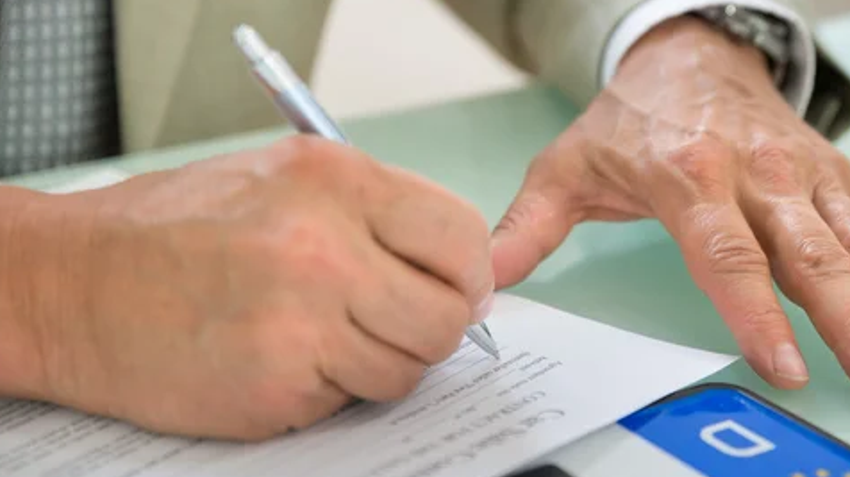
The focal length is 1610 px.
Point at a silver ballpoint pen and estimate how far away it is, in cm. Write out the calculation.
Location: (309, 118)
Endpoints: (238, 29), (495, 354)
Size in pixels = sqrt((495 - 238)**2 + (354 - 29)**2) = 414 px
Actual size ~ 12.5 cm
Depth = focal length * actual size / size in pixels = 1610 * 12.5 / 414 = 48.6 cm
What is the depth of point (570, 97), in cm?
69.7
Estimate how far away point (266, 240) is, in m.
0.429
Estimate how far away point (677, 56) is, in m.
0.626
